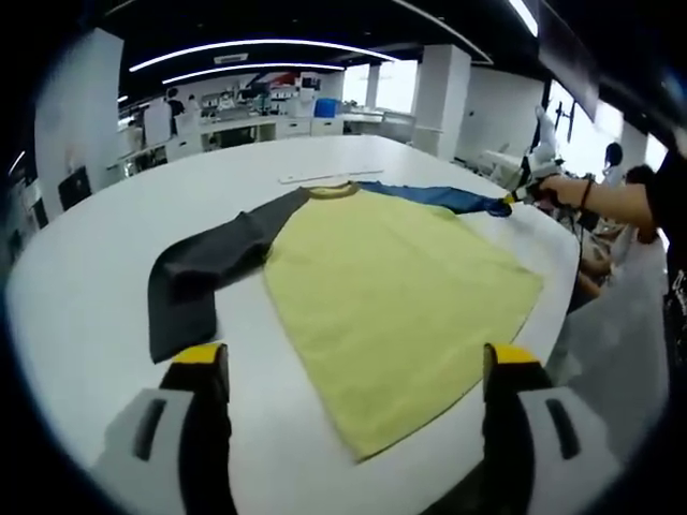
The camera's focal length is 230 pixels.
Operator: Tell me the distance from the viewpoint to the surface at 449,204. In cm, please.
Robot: 46.5 centimetres
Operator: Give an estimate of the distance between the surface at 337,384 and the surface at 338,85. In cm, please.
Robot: 737.8 centimetres
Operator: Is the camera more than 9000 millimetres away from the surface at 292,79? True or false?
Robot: false
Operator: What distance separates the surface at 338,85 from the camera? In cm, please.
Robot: 543.7 centimetres
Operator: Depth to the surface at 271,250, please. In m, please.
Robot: 0.287 metres
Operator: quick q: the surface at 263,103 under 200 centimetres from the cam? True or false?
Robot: false
